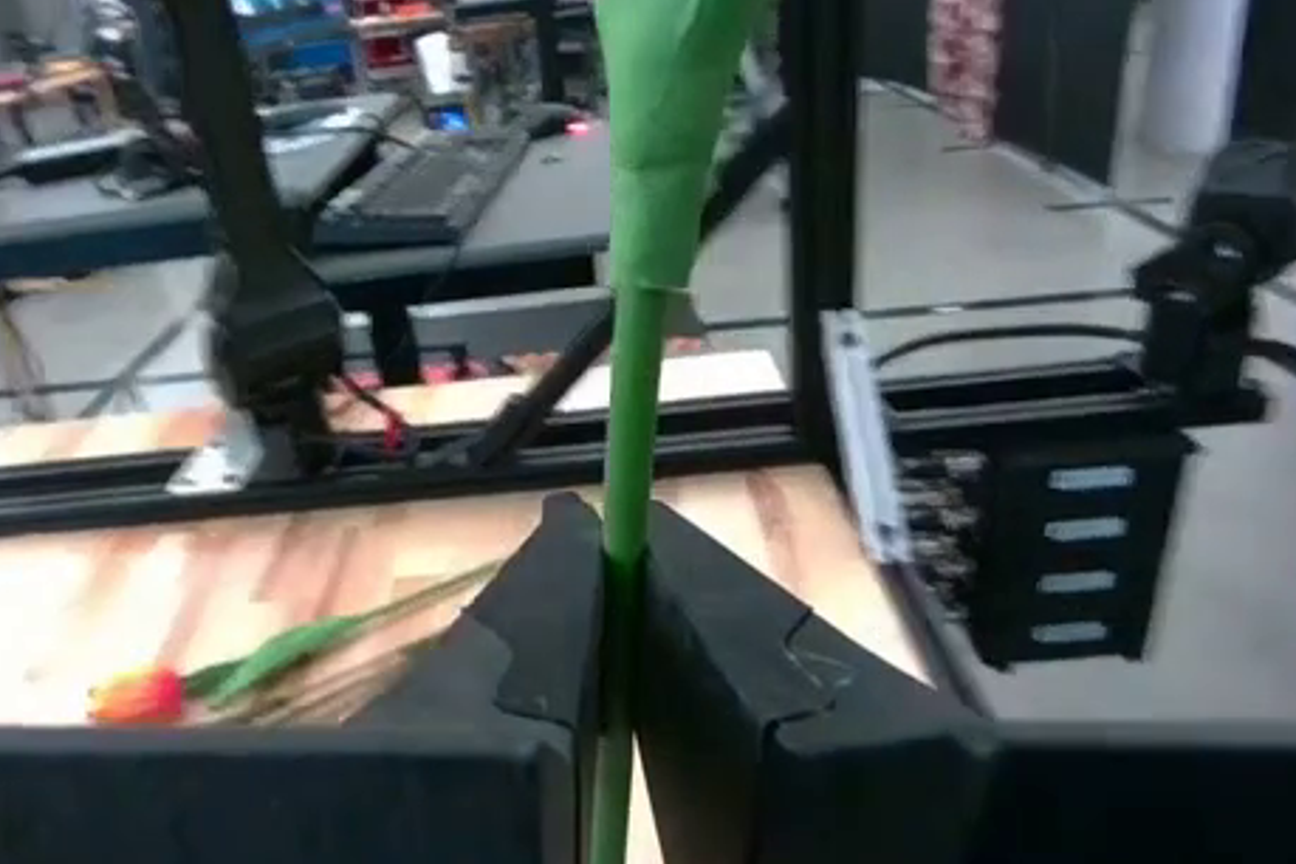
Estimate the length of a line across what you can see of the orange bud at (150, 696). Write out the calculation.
Actual span ≈ 4.3 cm
Edge pixels: (91, 696), (184, 696)
Span in pixels = 184 - 91 = 93 px
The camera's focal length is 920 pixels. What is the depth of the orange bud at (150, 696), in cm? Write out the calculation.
Depth = focal length * actual span / span in pixels = 920 * 4.3 / 93 = 42.5 cm
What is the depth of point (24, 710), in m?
0.485
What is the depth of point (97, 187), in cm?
98.5
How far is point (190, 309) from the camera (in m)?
3.672
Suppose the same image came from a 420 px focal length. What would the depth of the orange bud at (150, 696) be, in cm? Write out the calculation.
Depth = focal length * actual span / span in pixels = 420 * 4.3 / 93 = 19.4 cm
